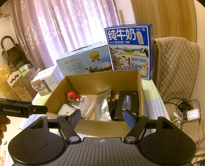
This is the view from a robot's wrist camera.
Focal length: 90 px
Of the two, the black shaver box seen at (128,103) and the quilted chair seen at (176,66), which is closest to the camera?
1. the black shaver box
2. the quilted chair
1
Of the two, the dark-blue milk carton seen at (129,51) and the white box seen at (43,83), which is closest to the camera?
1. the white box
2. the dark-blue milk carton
2
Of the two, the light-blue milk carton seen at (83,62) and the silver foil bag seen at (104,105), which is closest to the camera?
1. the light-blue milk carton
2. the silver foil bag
2
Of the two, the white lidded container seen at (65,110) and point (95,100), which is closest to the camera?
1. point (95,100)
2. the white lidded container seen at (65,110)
2
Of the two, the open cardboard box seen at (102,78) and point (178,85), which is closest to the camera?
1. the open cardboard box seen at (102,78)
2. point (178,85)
1
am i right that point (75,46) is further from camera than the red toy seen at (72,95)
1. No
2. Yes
2
